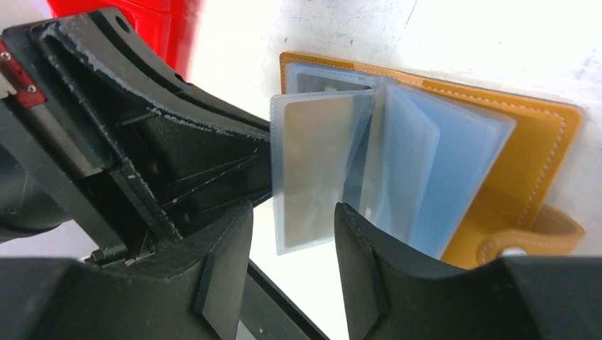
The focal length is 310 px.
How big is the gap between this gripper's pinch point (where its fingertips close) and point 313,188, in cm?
1.6

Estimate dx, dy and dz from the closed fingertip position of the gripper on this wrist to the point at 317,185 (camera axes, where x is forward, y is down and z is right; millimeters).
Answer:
(9, -10, 13)

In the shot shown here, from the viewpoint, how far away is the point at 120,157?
0.118 m

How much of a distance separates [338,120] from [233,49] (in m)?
0.148

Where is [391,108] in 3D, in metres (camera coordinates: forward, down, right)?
(0.147, -0.029, 0.044)

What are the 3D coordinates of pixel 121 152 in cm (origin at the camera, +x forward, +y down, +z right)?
(11.7, -0.6, -6.8)

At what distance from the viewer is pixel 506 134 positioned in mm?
117

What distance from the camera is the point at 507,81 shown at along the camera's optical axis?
0.120 m

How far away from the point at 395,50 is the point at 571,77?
0.230ft

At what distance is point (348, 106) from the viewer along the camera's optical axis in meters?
0.145

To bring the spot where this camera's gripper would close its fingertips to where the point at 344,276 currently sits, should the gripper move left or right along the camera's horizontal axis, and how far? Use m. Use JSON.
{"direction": "right", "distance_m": 0.020}

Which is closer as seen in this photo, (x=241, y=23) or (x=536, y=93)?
(x=536, y=93)

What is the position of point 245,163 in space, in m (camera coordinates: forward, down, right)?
(0.147, -0.003, -0.025)

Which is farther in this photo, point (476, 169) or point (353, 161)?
point (353, 161)

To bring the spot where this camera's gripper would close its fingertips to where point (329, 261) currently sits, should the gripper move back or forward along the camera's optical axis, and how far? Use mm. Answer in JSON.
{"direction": "forward", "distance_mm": 106}

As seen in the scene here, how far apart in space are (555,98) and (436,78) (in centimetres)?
4.5

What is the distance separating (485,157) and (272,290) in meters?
0.305

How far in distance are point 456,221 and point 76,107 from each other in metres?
0.154

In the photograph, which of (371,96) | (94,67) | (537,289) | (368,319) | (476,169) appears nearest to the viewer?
(537,289)

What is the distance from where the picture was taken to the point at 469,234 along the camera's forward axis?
0.145 meters

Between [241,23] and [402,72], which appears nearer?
[402,72]

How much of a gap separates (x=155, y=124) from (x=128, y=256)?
5.7cm

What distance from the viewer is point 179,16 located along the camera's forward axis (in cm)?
28.5

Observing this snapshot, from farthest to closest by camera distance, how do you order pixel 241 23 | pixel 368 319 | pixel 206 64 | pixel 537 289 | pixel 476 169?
pixel 206 64 → pixel 241 23 → pixel 476 169 → pixel 368 319 → pixel 537 289

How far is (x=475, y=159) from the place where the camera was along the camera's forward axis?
121mm

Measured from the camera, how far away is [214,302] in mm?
80

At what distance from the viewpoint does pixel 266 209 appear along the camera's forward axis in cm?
30.6
